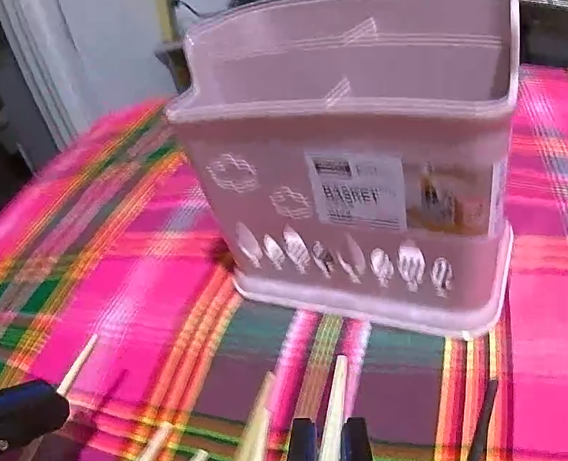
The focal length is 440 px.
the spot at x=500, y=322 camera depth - 18.3 centimeters
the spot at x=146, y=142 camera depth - 48.7 centimeters
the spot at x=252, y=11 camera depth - 22.7 centimeters
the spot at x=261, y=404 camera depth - 18.2 centimeters
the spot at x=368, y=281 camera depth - 19.6 centimeters
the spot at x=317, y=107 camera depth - 15.0 centimeters
